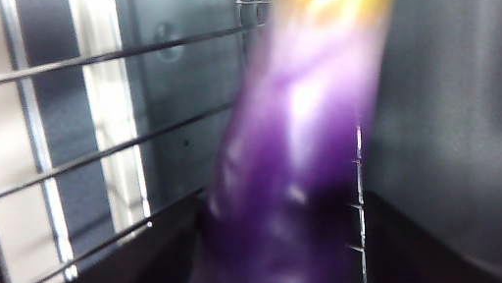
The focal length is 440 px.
(1) Exercise: find the lateral displacement from the fingertips to the eggplant seen at [297, 152]. Measure in millimetres.
Solution: 3 millimeters right
(2) Which way, up or down in the wrist camera picture, should the jaws move so they point straight at the eggplant seen at [297, 152]?
Solution: Up
